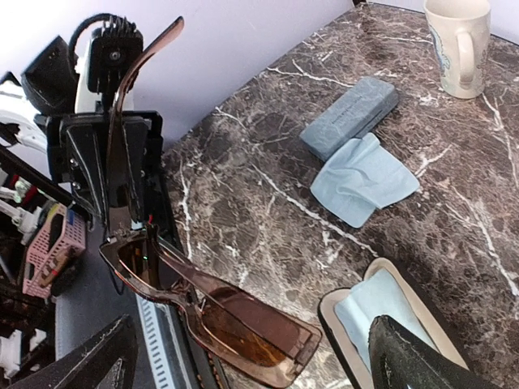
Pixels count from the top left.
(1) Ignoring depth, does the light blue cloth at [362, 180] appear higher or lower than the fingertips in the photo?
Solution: higher
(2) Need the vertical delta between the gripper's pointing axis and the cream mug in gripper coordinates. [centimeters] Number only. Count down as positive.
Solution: -17.5
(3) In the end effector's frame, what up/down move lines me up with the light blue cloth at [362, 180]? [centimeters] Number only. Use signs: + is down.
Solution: 3.9
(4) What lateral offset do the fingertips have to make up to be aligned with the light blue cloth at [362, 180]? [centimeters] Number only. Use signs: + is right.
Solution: 13.9
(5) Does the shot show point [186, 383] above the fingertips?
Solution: no
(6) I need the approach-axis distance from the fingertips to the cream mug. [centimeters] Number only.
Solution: 22.2
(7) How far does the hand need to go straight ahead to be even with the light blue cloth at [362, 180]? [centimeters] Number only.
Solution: 24.7
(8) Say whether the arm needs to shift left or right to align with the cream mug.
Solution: right
